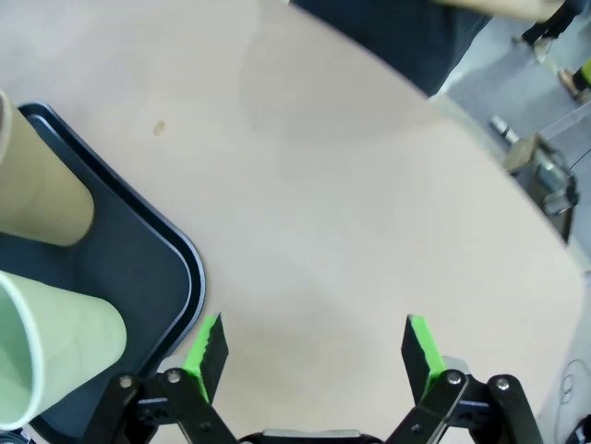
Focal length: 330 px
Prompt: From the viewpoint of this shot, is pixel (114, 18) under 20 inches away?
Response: yes

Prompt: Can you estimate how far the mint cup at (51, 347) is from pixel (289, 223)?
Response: 8.8 inches

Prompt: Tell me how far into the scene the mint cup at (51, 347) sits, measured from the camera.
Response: 4.9 inches

